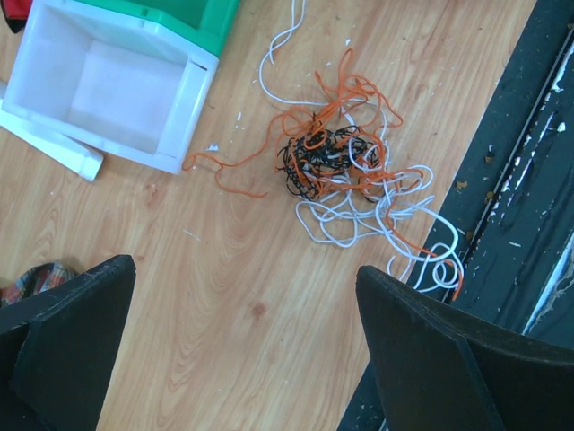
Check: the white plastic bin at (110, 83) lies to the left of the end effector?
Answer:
Yep
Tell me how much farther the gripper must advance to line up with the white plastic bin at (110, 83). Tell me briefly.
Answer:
Still 312 millimetres.
